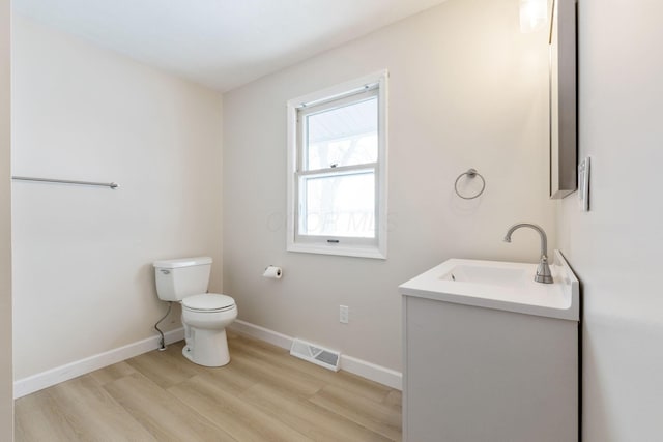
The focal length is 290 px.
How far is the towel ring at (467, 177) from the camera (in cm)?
161.0
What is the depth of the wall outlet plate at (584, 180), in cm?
73.0
